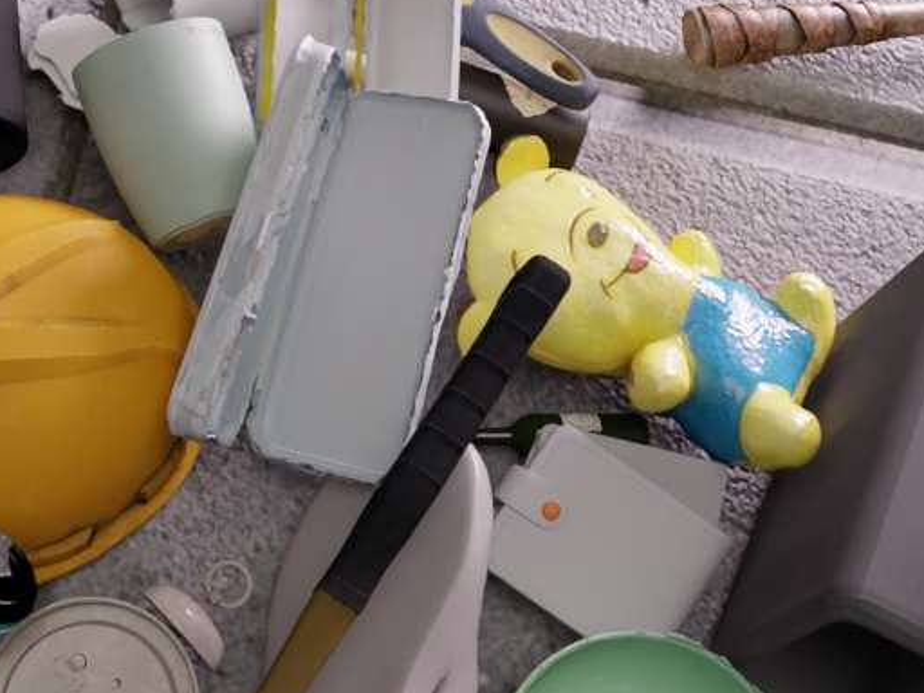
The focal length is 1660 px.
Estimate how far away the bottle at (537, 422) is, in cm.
90.1
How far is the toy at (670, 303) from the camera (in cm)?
90.1
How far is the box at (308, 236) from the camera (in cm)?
82.7
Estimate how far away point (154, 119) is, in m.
0.84
